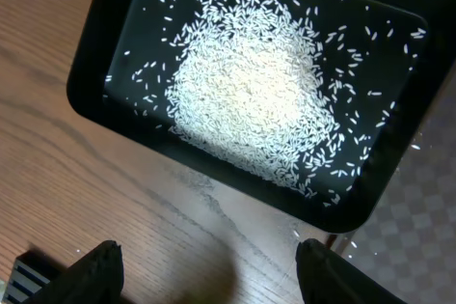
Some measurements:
The Euclidean distance from the gripper fingertips to the black tray seen at x=413, y=1 is 24.6 centimetres.
